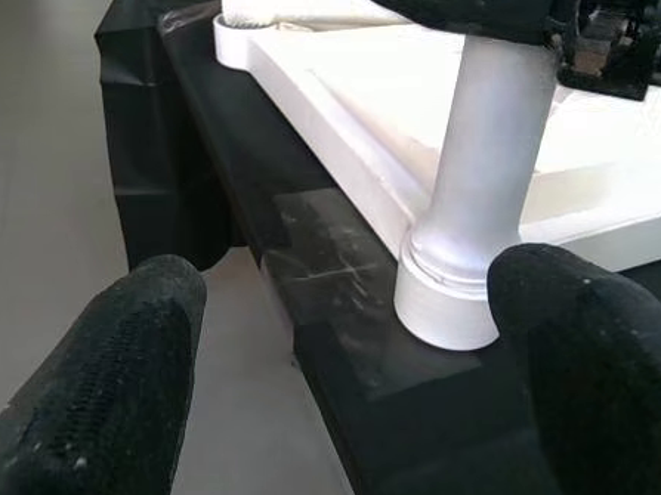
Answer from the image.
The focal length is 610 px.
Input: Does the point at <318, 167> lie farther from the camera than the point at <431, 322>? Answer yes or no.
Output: yes
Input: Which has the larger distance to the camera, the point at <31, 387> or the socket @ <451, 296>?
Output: socket @ <451, 296>
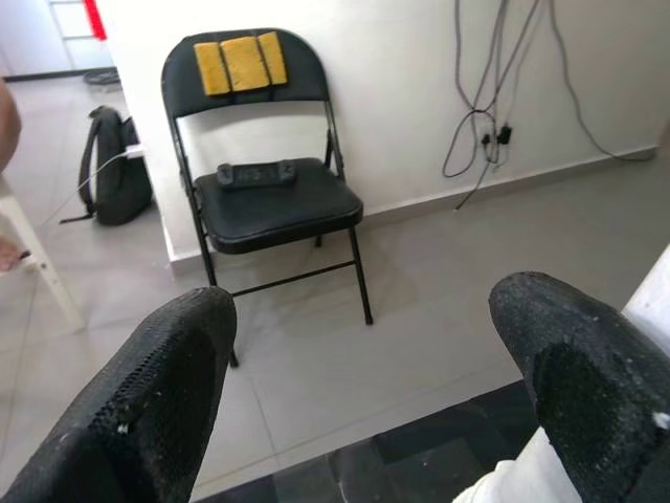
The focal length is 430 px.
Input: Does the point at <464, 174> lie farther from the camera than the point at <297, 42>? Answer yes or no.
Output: yes
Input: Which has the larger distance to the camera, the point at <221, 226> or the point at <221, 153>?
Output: point at <221, 153>
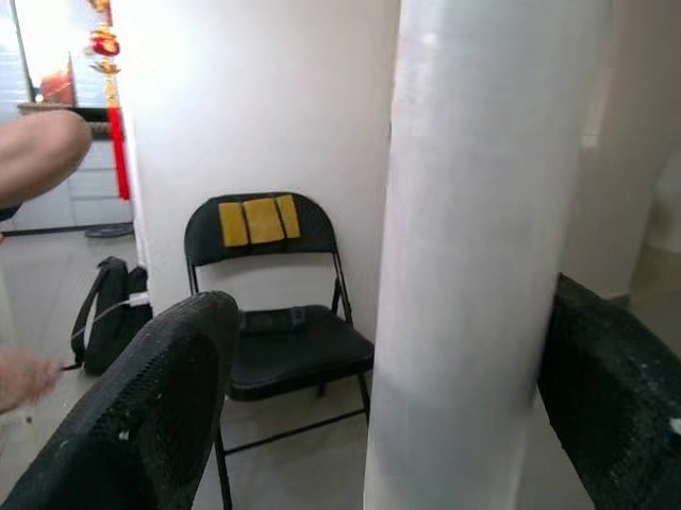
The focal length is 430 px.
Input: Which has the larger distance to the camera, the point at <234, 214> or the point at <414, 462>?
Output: point at <234, 214>
